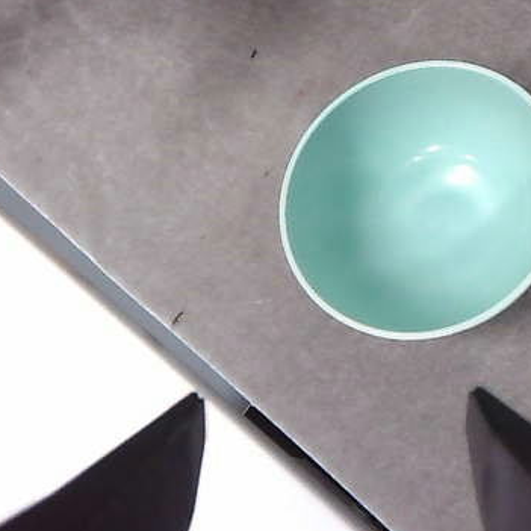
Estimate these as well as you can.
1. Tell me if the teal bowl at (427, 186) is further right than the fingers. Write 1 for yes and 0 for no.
1
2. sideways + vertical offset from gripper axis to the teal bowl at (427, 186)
1.8 in right, 0.8 in down
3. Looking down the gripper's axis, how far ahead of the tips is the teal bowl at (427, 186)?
8.6 in
